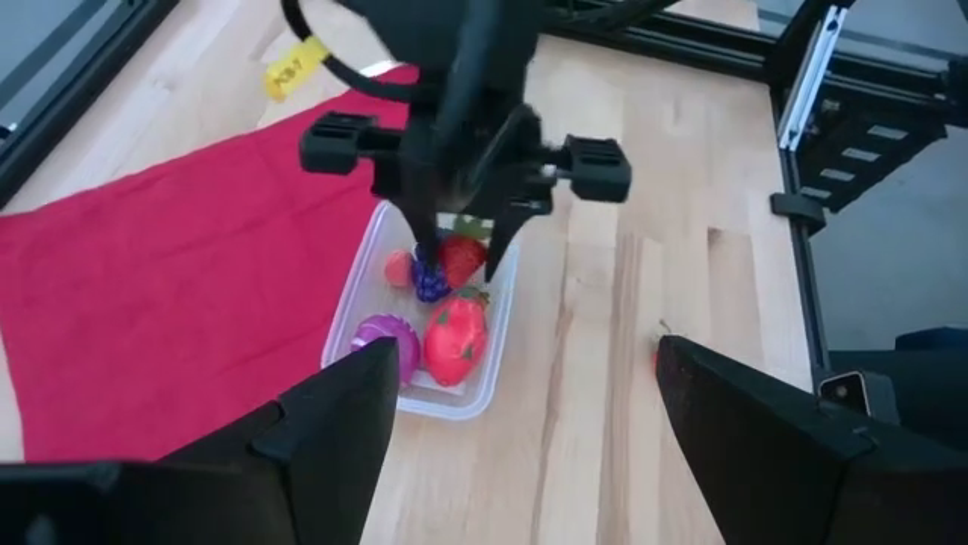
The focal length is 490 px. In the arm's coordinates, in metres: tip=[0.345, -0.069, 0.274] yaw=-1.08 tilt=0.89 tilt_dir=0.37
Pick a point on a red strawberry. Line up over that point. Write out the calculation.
Red strawberry: at (456, 338)
Spot straight below the gripper: (446, 503)
Error right in the image: about -0.001 m
Error up in the image: about 0.106 m
Image right, in the arm's axes = (cos(yaw), sin(yaw)) = (cos(-1.08), sin(-1.08)) = (0.471, -0.882)
Image up, in the arm's axes = (-sin(yaw), cos(yaw)) = (0.882, 0.471)
Move = error right * image right + error up * image up = -0.001 * (0.471, -0.882) + 0.106 * (0.882, 0.471) = (0.093, 0.051) m
New position = tip + move = (0.345, -0.069) + (0.093, 0.051) = (0.438, -0.018) m
Distance to move = sqrt(0.093^2 + 0.051^2) = 0.106 m
Already lined up (within 0.02 m)? 0.106 >= 0.02, so no
